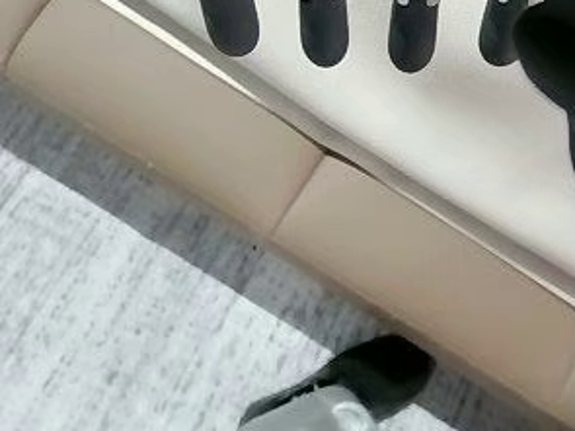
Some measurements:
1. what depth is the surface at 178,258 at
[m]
0.643 metres.
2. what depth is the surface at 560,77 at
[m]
0.060 metres.
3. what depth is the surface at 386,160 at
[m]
0.433 metres.
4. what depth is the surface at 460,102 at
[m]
0.361 metres.
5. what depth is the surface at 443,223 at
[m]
0.445 metres.
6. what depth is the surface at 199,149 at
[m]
0.461 metres.
